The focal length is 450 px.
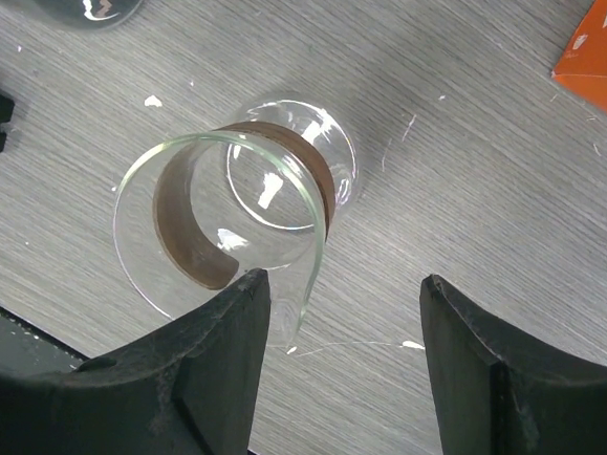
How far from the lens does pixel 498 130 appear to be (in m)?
0.25

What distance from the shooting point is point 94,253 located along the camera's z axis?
1.057 feet

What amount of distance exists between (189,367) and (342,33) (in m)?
0.22

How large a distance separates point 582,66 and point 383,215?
0.13 metres

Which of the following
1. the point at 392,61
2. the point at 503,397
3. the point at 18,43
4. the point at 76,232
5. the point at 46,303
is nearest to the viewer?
the point at 503,397

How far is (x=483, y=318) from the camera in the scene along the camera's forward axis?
0.10m

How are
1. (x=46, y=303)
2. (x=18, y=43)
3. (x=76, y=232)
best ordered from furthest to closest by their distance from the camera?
(x=46, y=303) > (x=76, y=232) > (x=18, y=43)

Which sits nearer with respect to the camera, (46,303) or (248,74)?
(248,74)

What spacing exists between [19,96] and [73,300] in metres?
0.14

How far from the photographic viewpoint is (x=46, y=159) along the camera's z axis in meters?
0.31

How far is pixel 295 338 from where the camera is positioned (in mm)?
318

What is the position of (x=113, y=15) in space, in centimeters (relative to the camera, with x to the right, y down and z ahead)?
(-10.5, -11.9, 26.5)

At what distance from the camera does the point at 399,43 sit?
24.8cm

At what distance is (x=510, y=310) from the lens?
11.29 inches

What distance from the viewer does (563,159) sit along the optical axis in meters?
0.25

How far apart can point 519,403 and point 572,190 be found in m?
0.24

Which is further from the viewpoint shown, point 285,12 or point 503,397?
point 285,12

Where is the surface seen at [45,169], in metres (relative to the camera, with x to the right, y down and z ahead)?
(-0.164, -0.037, 0.308)

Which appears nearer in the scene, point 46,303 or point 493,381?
point 493,381

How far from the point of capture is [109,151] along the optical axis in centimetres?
29.7

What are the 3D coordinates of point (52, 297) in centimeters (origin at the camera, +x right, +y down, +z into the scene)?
(-17.5, 4.9, 33.9)

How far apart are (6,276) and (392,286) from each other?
0.882ft

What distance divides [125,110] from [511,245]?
252mm
